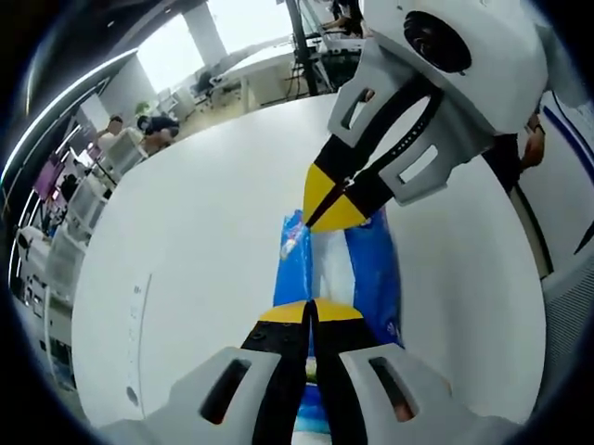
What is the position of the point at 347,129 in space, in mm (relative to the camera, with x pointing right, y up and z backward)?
(23, 47, -99)

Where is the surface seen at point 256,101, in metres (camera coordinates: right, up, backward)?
(-0.632, 1.456, -2.178)

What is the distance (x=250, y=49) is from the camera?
2885mm

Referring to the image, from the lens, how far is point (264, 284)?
0.643 feet

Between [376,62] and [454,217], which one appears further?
[454,217]

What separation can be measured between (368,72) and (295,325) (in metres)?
0.127

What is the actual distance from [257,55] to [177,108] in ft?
7.955

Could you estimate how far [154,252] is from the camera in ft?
0.861

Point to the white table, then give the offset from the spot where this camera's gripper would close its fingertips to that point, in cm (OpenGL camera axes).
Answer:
[186,250], offset (-17.3, -0.3, -12.3)

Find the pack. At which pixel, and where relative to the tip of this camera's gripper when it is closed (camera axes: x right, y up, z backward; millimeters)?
[357, 278], offset (38, 7, -1)

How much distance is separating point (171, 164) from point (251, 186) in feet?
1.106

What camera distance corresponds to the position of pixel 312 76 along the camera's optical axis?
60.5cm

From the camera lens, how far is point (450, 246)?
168 mm

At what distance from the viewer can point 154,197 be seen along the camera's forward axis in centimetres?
36.7

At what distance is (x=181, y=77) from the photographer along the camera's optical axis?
3001 millimetres

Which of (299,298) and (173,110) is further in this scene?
(173,110)

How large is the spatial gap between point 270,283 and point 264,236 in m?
0.059

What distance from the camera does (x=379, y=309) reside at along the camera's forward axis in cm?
11.4

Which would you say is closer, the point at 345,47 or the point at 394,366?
the point at 394,366
